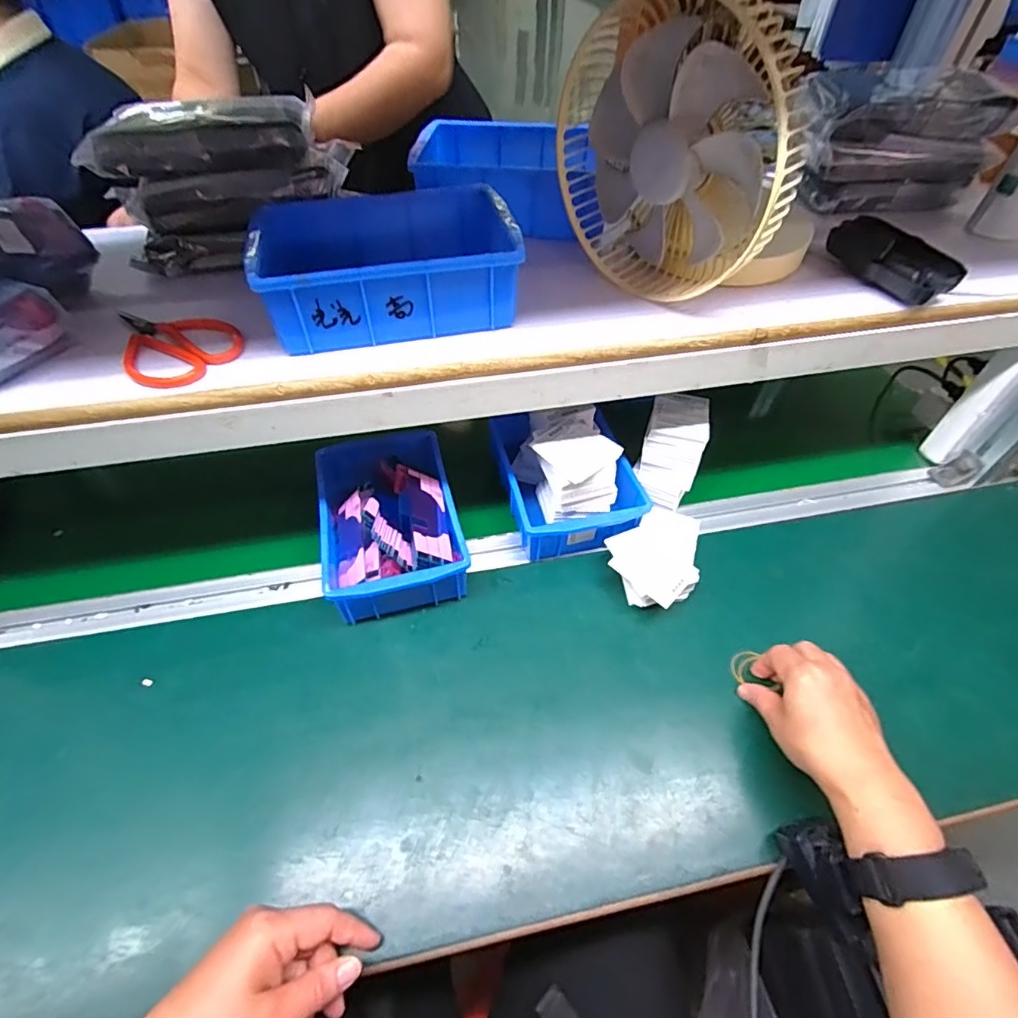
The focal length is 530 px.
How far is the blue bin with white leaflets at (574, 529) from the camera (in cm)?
56.5
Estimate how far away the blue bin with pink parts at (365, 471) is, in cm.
54.2
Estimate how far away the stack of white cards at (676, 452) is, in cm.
57.1
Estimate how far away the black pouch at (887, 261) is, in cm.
46.5
